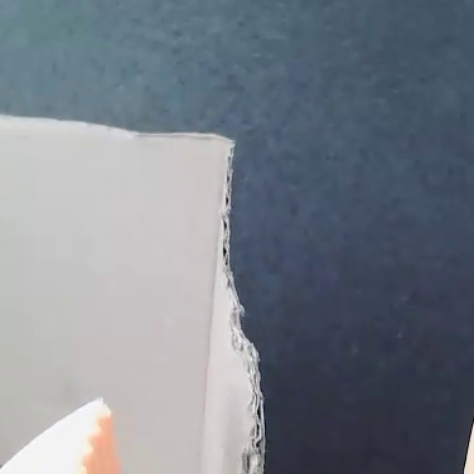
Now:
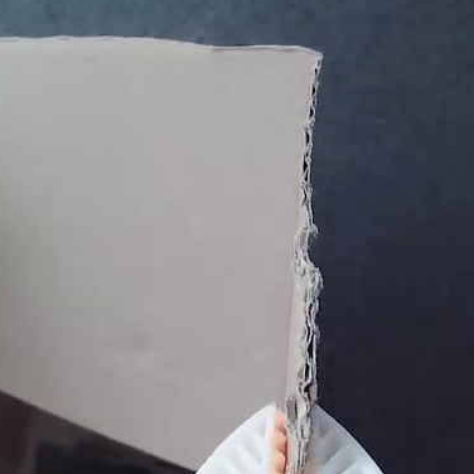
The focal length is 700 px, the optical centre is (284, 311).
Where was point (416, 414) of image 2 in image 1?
[328, 465]
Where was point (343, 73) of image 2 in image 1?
[262, 140]
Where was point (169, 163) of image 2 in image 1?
[96, 238]
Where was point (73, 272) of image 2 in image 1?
[10, 334]
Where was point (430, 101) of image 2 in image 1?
[344, 168]
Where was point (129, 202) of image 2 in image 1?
[60, 272]
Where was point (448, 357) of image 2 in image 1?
[357, 412]
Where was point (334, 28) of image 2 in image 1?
[256, 95]
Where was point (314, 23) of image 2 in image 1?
[237, 90]
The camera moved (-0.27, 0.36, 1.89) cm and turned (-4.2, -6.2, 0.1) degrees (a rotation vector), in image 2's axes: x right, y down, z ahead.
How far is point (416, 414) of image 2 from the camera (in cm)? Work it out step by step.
Match in image 1: (328, 465)
Lens distortion: too large to triangulate
Estimated depth ≈ 28.1 cm
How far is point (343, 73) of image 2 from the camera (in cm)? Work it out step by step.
Match in image 1: (262, 140)
Lens distortion: too large to triangulate
Estimated depth ≈ 32.6 cm
